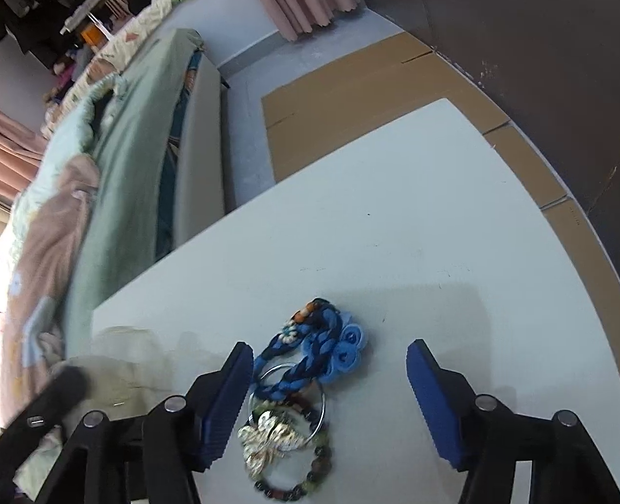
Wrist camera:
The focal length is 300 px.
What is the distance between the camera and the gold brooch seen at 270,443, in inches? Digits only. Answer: 6.0
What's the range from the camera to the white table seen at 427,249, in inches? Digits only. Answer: 6.2
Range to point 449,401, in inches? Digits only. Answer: 2.8
